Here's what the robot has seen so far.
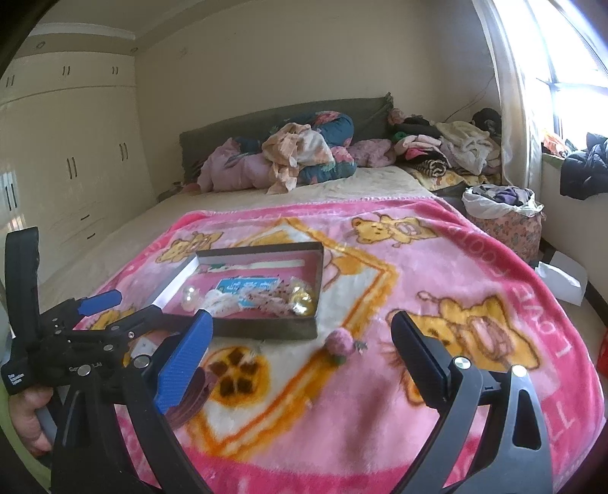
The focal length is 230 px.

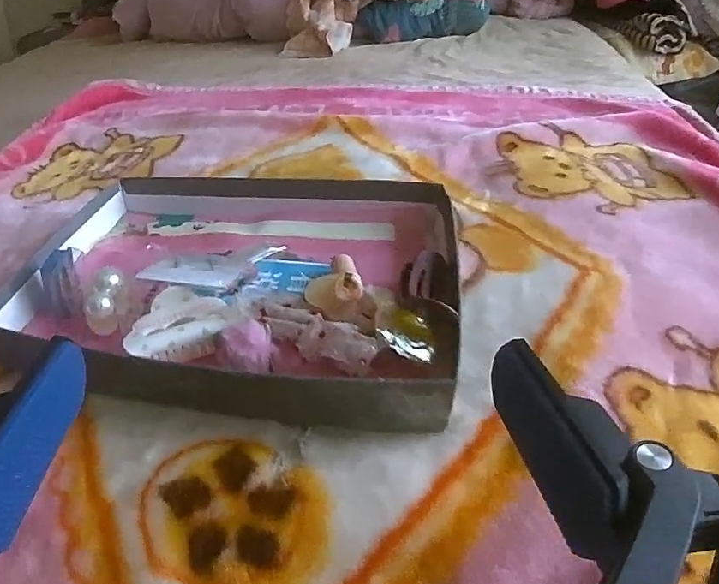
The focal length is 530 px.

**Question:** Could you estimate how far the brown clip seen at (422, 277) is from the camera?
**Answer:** About 343 mm.

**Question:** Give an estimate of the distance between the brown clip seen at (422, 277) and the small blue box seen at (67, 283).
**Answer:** About 245 mm.

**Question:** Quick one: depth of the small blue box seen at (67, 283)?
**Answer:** About 329 mm.

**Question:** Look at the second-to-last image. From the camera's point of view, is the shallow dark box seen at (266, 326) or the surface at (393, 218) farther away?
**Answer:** The surface at (393, 218).

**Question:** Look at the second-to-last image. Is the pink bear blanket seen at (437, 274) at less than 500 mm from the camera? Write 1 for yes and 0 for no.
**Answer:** 1

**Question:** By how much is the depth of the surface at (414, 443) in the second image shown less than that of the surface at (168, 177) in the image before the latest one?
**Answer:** 2221 mm.

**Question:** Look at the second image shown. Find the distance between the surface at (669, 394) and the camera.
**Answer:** About 274 mm.

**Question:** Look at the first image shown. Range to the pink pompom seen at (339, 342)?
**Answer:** About 243 mm.

